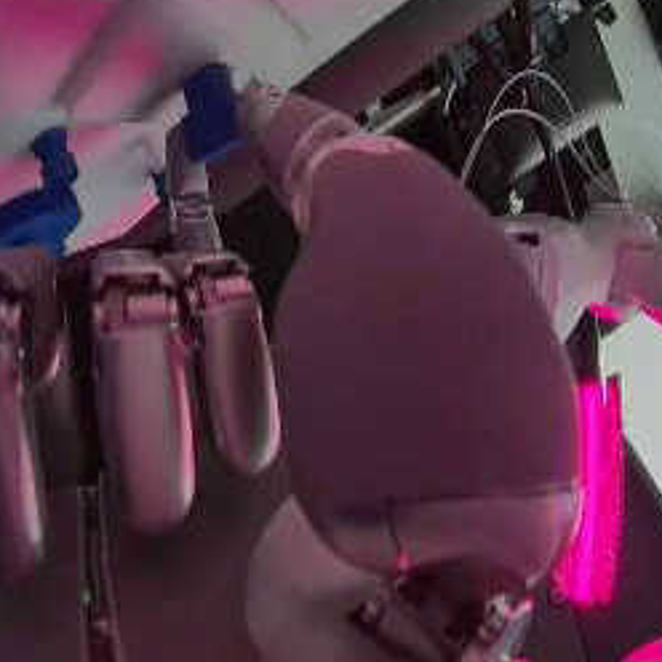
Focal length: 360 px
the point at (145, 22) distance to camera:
72 millimeters
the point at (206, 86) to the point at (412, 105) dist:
1515 millimeters
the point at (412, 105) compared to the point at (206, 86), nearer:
the point at (206, 86)
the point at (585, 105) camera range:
1056 millimeters
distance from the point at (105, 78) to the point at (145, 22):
20 millimeters
